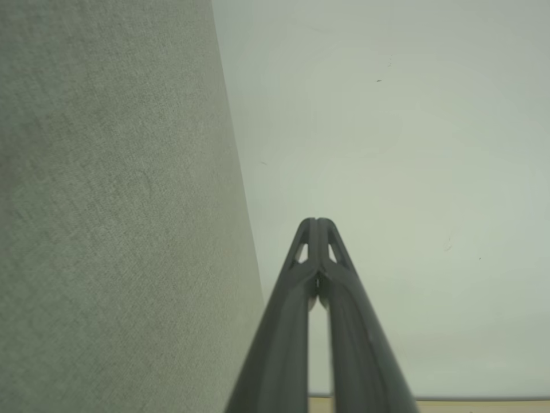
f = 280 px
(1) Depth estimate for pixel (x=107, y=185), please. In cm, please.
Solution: 17.4cm.
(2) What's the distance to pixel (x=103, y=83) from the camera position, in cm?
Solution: 16.9cm.
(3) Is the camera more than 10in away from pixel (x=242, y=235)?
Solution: Yes.
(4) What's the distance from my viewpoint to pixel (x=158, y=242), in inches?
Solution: 8.8in.
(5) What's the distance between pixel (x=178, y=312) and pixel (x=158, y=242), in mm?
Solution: 73mm.
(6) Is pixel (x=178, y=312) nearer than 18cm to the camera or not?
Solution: No.
